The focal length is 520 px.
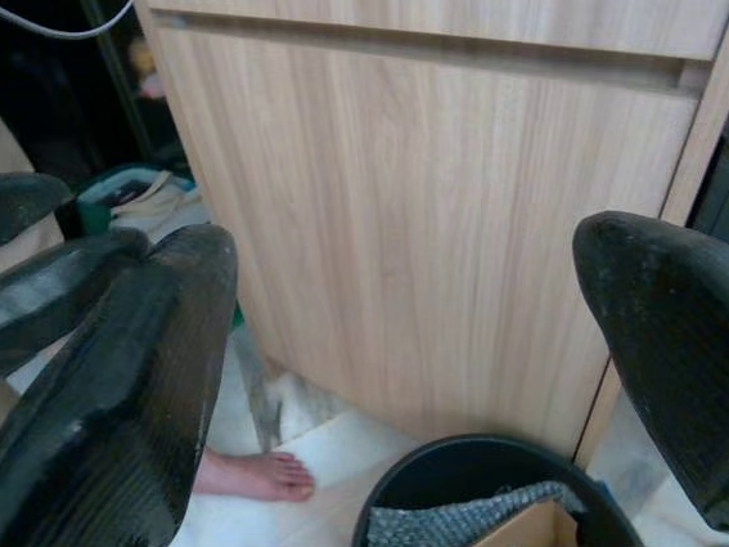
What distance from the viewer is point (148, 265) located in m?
0.073

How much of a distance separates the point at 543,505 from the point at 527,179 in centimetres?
37.0

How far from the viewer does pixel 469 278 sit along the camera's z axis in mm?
521

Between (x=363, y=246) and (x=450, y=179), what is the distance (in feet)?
0.554

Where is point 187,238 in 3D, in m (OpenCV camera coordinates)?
(-0.029, -0.006, 0.085)

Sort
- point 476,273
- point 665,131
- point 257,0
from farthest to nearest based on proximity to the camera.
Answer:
1. point 476,273
2. point 257,0
3. point 665,131

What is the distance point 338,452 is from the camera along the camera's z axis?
2.932 feet

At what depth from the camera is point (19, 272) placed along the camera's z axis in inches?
6.72

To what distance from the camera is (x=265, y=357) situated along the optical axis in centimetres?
99.7

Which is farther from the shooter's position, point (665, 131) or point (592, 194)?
point (592, 194)

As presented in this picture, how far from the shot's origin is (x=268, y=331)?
36.26 inches

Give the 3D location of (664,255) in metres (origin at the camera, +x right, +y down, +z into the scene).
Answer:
(0.043, -0.003, 0.076)

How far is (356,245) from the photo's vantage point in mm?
600

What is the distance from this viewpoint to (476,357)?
594 mm

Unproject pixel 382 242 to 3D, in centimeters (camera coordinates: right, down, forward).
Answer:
(1.9, -3.4, 56.9)

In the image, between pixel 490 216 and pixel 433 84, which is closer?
pixel 433 84

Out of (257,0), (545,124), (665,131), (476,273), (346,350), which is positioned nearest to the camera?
(665,131)

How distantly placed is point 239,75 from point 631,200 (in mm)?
386

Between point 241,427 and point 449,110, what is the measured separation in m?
0.746

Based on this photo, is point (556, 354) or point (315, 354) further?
point (315, 354)

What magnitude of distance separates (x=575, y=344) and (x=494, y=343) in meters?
0.091

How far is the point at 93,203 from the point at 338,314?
0.694m

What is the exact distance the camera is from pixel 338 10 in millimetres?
406
